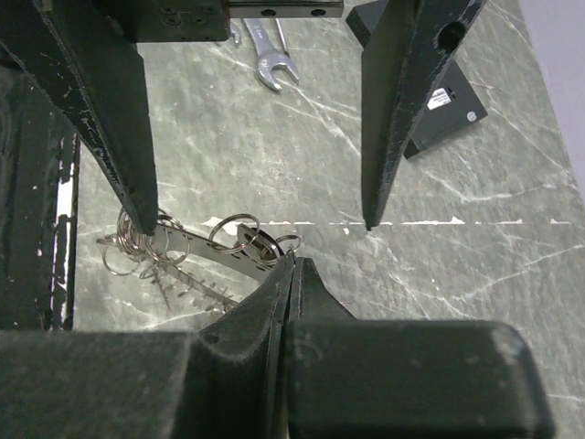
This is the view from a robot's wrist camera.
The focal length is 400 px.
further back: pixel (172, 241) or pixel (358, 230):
pixel (358, 230)
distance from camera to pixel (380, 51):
13 centimeters
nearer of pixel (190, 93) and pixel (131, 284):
pixel (131, 284)
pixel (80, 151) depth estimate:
35 centimeters
